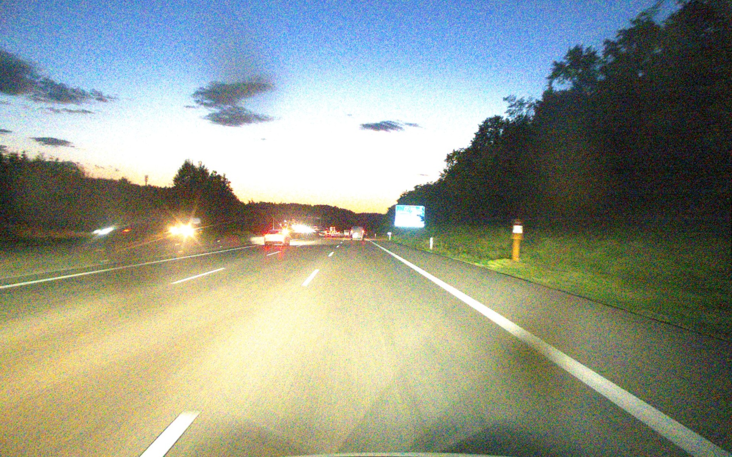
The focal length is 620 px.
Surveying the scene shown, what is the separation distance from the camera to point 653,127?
93.8ft

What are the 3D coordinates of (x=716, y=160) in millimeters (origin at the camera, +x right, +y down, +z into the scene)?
(13039, -2323, 23310)

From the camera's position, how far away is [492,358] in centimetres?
741

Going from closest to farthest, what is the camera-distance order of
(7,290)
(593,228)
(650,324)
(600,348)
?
(600,348)
(650,324)
(7,290)
(593,228)

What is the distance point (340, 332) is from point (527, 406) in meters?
3.98

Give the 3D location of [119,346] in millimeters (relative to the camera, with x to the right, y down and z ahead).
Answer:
(-3141, 1448, 7673)

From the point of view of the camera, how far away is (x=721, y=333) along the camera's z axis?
9.47m

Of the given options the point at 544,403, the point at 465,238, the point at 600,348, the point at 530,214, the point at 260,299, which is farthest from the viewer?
the point at 465,238

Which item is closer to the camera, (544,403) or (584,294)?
(544,403)

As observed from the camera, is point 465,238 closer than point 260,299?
No

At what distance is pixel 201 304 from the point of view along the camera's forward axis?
12.0 m

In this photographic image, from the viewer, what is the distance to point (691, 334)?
934 centimetres

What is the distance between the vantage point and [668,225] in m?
22.1

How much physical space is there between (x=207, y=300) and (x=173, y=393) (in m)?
7.42

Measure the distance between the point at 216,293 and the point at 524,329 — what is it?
7.43m

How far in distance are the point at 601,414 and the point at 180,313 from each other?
7.68m

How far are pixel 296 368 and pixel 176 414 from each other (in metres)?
1.87

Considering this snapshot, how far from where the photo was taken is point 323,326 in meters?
9.42

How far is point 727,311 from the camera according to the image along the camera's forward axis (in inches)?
432

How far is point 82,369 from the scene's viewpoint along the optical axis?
652cm

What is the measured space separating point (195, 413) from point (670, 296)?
12.3m

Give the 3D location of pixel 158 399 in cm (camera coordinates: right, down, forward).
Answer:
(-189, 147, 543)

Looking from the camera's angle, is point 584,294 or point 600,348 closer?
point 600,348
